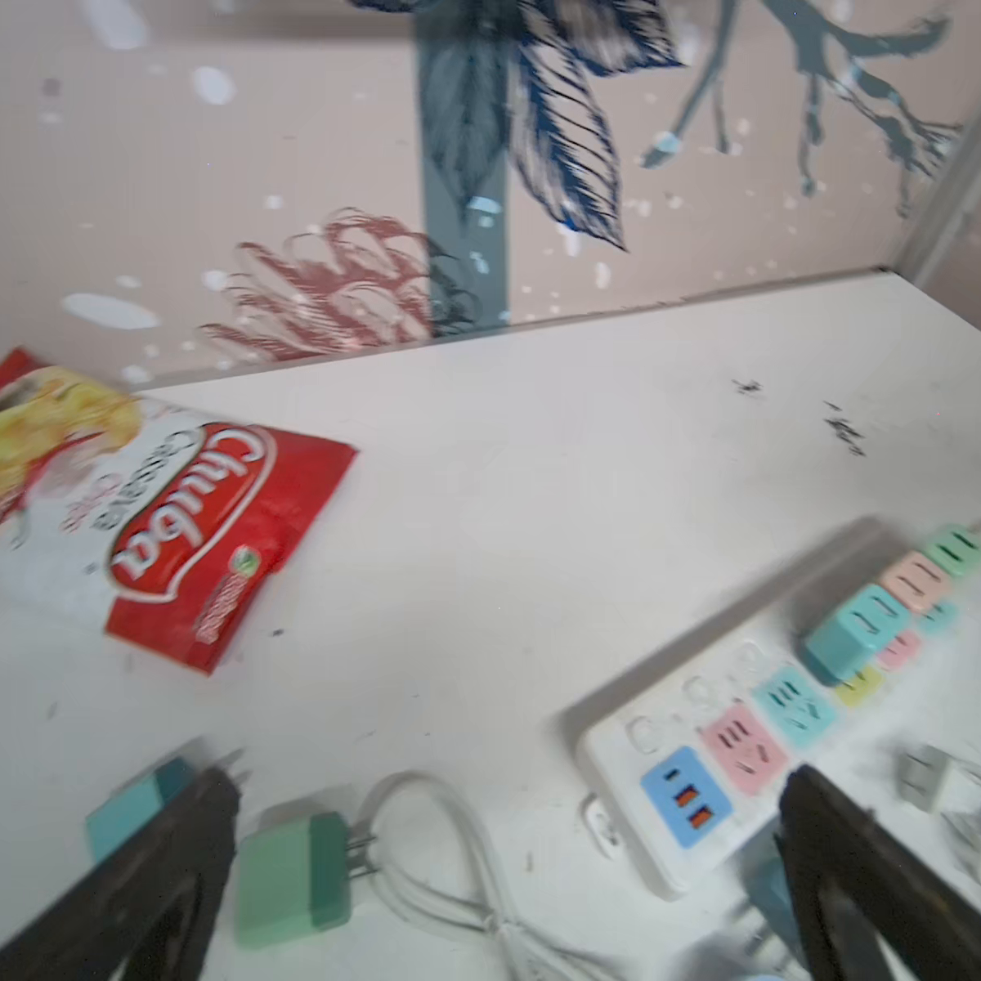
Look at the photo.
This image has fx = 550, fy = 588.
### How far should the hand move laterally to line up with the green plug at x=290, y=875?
To be in line with the green plug at x=290, y=875, the fingertips should slide 3.7 in left.

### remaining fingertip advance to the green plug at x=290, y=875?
The fingertips would come level with the green plug at x=290, y=875 after a forward move of 3.3 in.

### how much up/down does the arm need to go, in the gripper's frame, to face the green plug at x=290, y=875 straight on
From the hand camera's perspective, the green plug at x=290, y=875 is offset from the gripper centerline by 6.7 in down.

